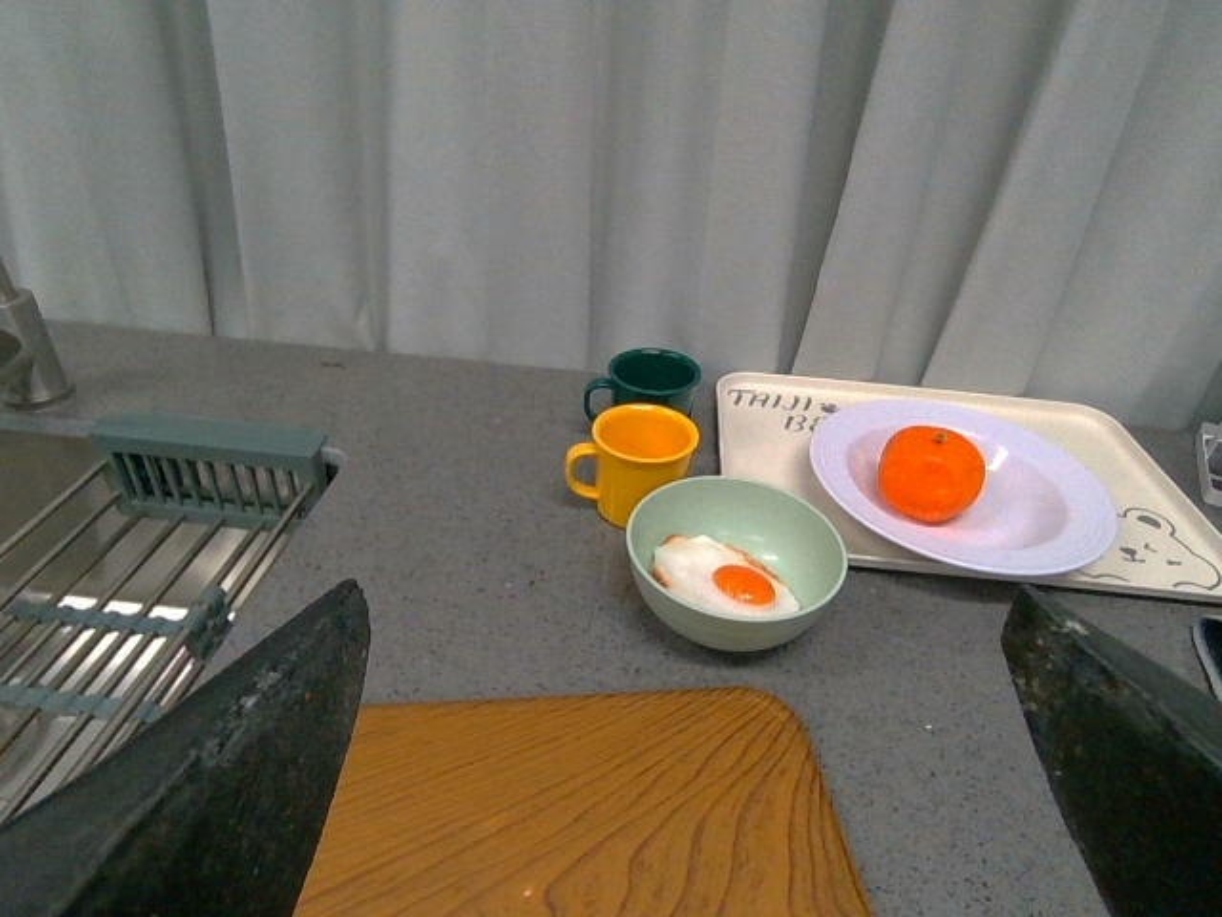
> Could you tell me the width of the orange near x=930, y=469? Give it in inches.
2.9 inches
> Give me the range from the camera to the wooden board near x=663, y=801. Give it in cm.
36.8 centimetres
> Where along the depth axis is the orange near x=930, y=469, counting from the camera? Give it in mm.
553 millimetres
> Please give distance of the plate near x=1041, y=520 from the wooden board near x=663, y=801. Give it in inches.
15.8 inches
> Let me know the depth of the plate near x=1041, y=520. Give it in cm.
59.0 centimetres
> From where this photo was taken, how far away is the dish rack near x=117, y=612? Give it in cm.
54.9 centimetres
